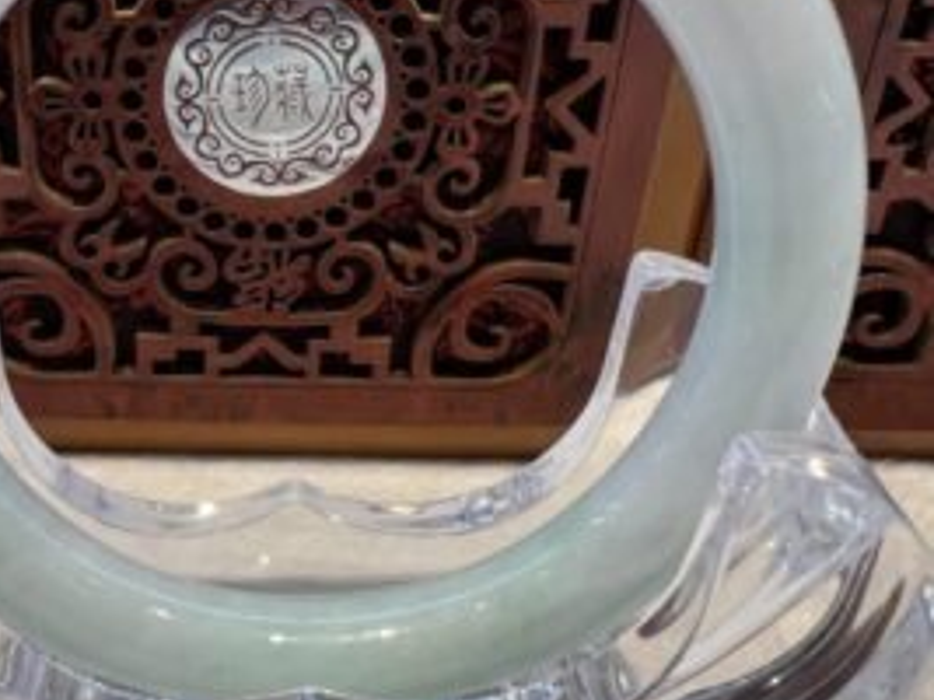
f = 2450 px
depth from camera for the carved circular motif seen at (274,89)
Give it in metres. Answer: 0.226 m
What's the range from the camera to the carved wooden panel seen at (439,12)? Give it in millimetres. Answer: 224 mm
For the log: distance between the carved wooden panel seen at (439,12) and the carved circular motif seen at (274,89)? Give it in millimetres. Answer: 17 mm
